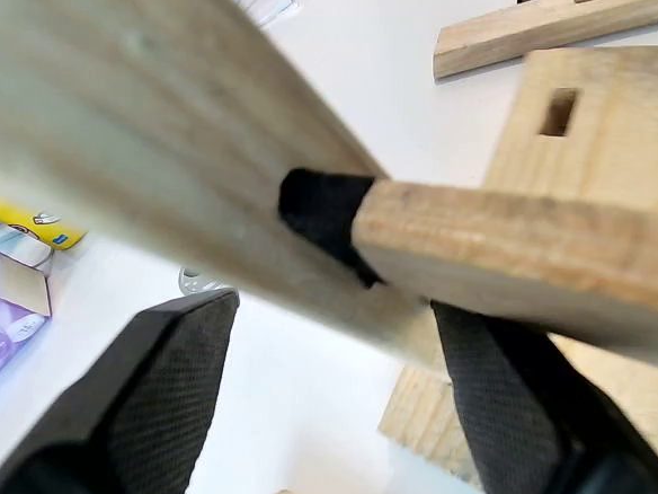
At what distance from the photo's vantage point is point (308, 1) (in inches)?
18.82

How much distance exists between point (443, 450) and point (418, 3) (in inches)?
15.33

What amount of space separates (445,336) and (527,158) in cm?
13.4

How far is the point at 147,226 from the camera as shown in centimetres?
5.2

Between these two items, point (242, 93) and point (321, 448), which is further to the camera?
point (321, 448)

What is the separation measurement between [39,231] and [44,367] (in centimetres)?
16.5

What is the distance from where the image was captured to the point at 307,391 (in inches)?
7.11

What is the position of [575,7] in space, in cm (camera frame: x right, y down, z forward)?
(15.6, -15.1, 22.6)

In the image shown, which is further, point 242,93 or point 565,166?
point 565,166

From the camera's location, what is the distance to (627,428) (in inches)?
1.79

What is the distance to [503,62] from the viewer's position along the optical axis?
25.5cm

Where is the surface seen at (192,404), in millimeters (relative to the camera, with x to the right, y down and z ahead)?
(-29, 33, 70)

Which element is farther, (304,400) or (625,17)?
(625,17)

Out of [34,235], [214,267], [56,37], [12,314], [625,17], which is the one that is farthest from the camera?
[34,235]

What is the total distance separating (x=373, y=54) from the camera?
34.0 cm

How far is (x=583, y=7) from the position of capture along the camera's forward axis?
0.223 meters

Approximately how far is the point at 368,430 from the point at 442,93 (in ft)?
0.788

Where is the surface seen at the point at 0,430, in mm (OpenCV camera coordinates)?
(-291, 162, 286)

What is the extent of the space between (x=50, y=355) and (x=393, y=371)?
1.082ft

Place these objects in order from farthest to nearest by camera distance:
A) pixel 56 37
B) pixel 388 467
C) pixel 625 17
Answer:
pixel 625 17
pixel 388 467
pixel 56 37

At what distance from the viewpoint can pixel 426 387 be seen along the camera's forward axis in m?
0.142

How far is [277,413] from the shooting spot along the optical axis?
18.1 cm

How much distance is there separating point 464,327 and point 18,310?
1.372 ft
